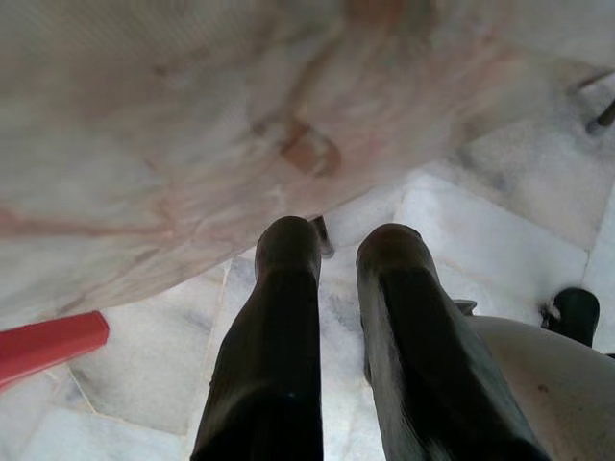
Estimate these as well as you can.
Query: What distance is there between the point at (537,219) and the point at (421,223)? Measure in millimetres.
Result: I get 189 millimetres.
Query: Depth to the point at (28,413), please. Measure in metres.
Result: About 0.701 metres from the camera.
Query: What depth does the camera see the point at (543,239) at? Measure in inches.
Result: About 24.6 inches.
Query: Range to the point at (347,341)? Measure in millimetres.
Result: Maybe 648 millimetres.
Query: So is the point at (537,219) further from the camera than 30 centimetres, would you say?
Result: yes
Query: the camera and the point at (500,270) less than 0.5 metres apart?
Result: no
